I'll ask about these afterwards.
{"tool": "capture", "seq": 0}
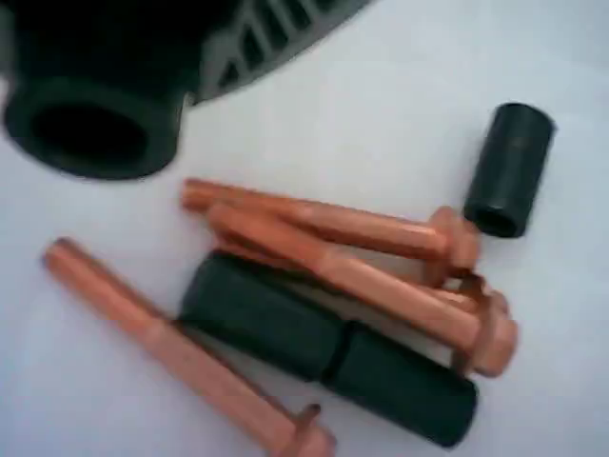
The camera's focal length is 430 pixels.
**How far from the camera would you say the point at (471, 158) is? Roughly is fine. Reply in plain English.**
The point at (471, 158) sits 22 centimetres from the camera.

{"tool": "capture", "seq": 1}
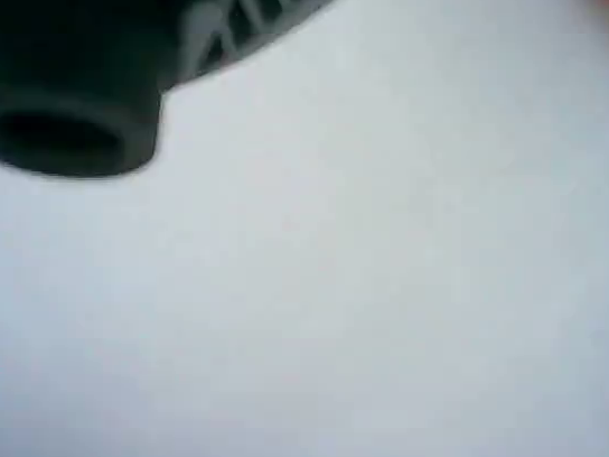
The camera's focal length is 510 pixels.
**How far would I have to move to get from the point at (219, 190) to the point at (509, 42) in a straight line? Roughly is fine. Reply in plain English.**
The distance of the point at (219, 190) from the point at (509, 42) is about 13 centimetres.

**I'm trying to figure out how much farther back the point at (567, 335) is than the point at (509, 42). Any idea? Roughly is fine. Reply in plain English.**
With the point at (509, 42) set to zero depth, the point at (567, 335) sits at 3 centimetres.

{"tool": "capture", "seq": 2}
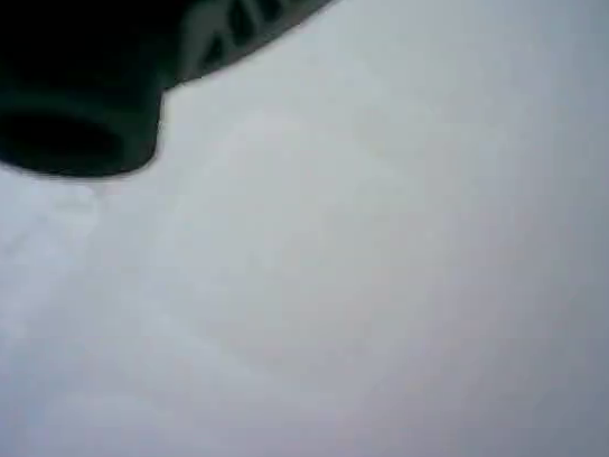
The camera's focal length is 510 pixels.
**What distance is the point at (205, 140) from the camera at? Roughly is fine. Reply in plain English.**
The point at (205, 140) appears at a camera distance of 24 centimetres.

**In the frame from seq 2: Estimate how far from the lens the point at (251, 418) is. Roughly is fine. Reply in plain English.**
The image puts the point at (251, 418) at a depth of 26 centimetres.

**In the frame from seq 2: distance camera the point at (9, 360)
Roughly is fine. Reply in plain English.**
Looking through the camera, the point at (9, 360) is about 25 centimetres away.

